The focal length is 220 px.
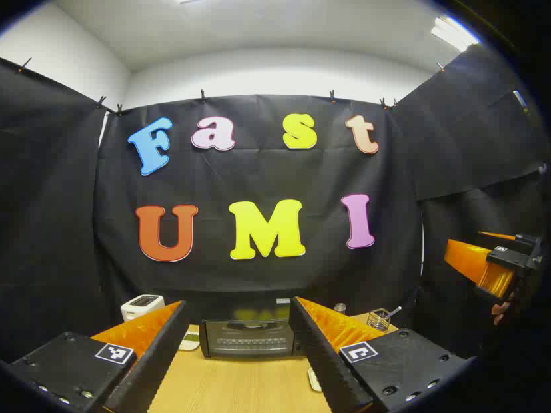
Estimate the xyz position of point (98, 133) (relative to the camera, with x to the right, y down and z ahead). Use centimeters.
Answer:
(-89.6, -45.2, 76.0)

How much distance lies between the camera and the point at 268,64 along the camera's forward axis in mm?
1562

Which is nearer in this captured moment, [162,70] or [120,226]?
[120,226]

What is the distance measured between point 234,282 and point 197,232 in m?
0.297

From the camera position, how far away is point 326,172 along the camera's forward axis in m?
0.994

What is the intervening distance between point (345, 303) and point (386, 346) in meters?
0.963

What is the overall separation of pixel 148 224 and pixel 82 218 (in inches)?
13.12

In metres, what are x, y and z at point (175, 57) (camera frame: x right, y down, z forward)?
(-0.945, -1.809, 1.525)

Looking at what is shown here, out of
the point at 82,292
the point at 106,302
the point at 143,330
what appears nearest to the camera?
the point at 143,330

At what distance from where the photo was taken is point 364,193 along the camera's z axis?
976mm

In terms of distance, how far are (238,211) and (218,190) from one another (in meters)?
0.143

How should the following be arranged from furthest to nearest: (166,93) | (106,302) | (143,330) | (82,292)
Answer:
(166,93) > (106,302) > (82,292) > (143,330)

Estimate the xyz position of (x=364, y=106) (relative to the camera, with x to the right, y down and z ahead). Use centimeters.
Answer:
(57.3, -68.7, 110.5)

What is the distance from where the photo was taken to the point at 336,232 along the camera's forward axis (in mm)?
927

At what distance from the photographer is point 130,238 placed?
81.3cm

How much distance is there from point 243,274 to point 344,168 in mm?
722

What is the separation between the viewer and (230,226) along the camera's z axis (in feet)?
2.954

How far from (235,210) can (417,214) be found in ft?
2.953

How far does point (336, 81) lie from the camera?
1.574 m

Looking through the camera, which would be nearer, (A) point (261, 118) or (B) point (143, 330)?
(B) point (143, 330)

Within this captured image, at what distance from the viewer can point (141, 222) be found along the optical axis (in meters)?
0.838

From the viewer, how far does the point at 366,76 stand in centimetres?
151.2

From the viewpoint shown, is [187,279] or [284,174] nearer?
[187,279]
